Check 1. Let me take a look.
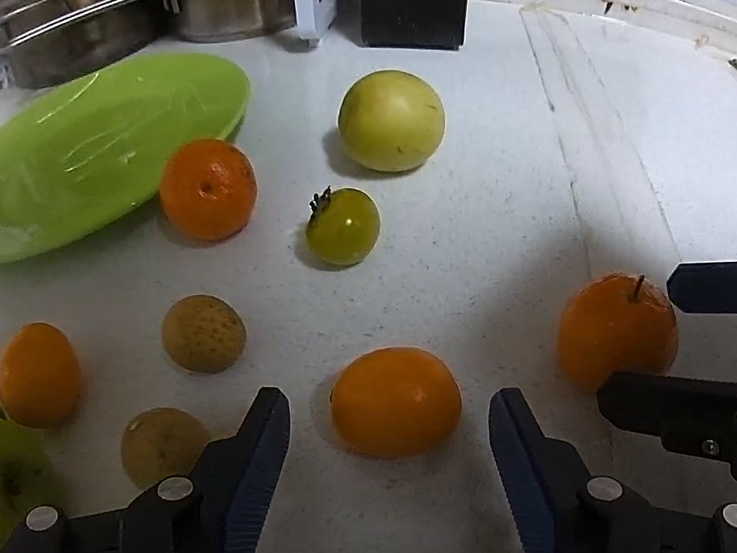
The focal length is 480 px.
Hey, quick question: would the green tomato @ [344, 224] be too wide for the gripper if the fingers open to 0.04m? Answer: No.
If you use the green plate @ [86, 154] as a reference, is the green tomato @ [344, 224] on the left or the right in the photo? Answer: Right.
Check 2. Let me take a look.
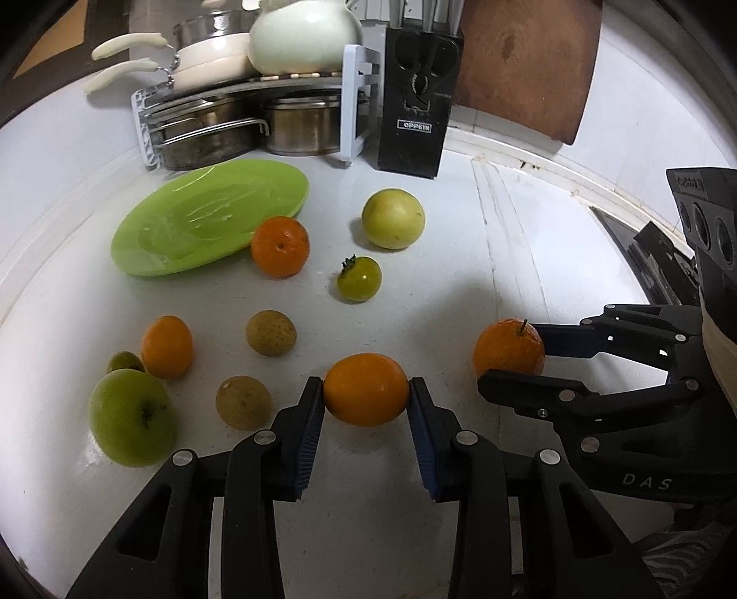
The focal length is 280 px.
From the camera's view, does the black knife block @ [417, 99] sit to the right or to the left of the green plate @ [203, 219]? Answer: Right.
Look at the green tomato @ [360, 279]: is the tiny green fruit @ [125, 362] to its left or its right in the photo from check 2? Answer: Left.
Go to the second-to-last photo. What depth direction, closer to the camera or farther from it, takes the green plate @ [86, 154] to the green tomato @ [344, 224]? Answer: Closer.
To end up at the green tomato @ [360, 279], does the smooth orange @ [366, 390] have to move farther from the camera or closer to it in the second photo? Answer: Farther.
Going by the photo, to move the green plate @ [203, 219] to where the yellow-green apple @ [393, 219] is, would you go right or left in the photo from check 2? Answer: Right.
